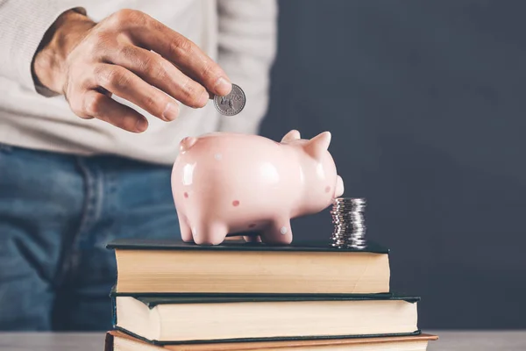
Input: Looking at the pink piggy bank @ (251, 184), how wide is it? A rough figure will do.
Output: 3 inches
Input: Length of the book @ (262, 317)? A rough figure will do.
Output: 8 inches
Input: longest dimension the coin held between fingers @ (231, 102)
A rough figure will do.
Output: 1 inch
Input: Would a ruler show the stack of coins @ (348, 223) as wider than 1.8 inches?
Output: no
